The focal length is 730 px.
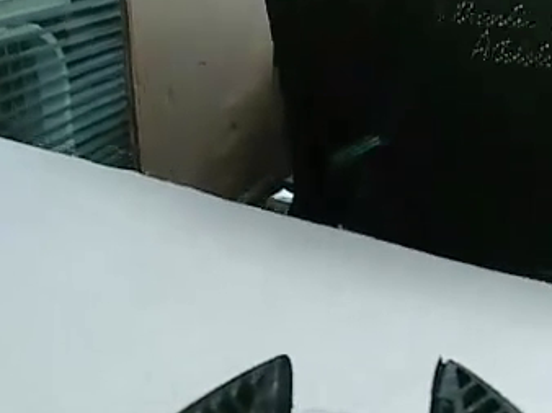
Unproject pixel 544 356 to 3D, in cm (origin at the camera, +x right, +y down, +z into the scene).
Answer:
(14.8, 8.2, 39.0)

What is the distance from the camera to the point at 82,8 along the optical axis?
1.210 m

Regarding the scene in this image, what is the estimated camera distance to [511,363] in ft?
1.254

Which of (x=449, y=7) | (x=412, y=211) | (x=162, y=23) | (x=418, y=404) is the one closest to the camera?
(x=418, y=404)

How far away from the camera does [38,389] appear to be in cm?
35.1

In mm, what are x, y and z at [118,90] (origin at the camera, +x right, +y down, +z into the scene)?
(-265, -194, 1308)

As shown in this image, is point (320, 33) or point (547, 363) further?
point (320, 33)

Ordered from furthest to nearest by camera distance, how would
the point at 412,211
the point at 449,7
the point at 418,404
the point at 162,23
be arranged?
the point at 162,23 → the point at 412,211 → the point at 449,7 → the point at 418,404

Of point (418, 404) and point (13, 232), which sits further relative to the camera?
point (13, 232)

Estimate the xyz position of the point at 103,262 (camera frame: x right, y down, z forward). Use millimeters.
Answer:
(-103, 34, 453)

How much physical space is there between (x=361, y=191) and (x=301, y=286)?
222 mm

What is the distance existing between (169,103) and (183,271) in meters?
0.809

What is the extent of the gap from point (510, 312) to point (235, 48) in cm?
100.2

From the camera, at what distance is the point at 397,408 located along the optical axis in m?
0.348

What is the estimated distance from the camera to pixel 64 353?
375mm

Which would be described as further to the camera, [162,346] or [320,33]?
[320,33]

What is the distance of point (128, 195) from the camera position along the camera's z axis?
534 millimetres

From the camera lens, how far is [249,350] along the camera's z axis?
0.383 metres

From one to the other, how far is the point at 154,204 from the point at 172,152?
2.471 ft

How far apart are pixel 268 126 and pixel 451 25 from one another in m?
1.059

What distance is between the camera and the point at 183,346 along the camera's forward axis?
383 mm

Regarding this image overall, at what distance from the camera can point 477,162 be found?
55.3cm

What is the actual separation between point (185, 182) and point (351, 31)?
2.707 ft
